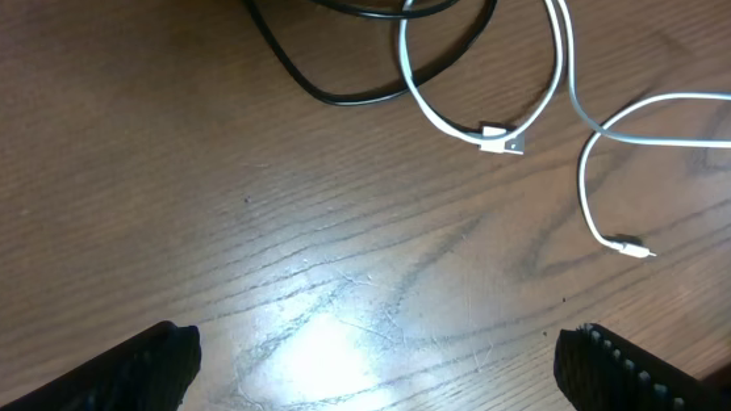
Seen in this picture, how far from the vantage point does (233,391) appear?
241mm

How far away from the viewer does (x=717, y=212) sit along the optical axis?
0.288 meters

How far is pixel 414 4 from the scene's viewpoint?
22.4 centimetres

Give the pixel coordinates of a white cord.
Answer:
(559,53)

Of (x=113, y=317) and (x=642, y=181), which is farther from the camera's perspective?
(x=642, y=181)

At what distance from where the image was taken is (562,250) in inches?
10.53

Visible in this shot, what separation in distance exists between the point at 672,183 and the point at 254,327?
11.08 inches

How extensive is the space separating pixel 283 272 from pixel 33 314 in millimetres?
121

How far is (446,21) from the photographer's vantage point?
22.9cm

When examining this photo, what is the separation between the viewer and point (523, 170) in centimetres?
25.3

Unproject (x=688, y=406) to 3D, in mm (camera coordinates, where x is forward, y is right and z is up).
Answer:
(60, 47, -29)

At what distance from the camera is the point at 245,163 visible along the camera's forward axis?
22.2 cm

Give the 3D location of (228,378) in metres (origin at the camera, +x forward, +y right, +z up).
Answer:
(0.239, -0.075, -0.096)

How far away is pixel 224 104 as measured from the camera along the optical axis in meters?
0.215

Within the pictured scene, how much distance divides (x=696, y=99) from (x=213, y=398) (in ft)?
1.150

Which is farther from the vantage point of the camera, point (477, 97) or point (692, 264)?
point (692, 264)

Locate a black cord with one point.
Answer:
(339, 100)

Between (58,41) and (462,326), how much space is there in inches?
10.16
